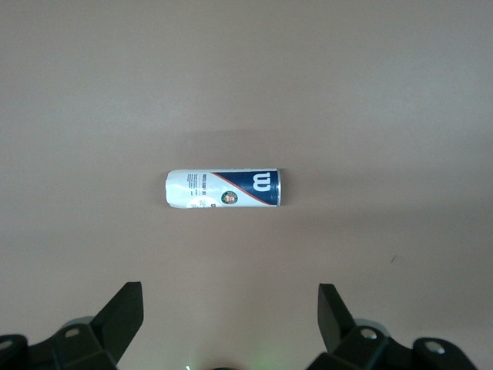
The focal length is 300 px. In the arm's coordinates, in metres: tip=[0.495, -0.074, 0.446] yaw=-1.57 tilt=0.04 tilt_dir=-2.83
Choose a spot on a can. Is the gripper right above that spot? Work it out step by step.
Can: pixel (245, 186)
Spot straight below the gripper: (241, 196)
Offset right in the picture ≈ 0.008 m
Offset up in the picture ≈ 0.018 m
Picture right, in the arm's axes = (cos(yaw), sin(yaw)) = (cos(-1.57), sin(-1.57)) = (0.001, -1.000)
Picture up, in the arm's axes = (-sin(yaw), cos(yaw)) = (1.000, 0.001)
Move = offset right × picture right + offset up × picture up = 0.008 × (0.001, -1.000) + 0.018 × (1.000, 0.001) = (0.018, -0.008) m
New position = tip + move = (0.495, -0.074) + (0.018, -0.008) = (0.513, -0.082) m
Distance to move = √(0.018² + (-0.008)²) = 0.01970 m
Lined up (within 0.02 m)? 0.01970 < 0.02, so yes
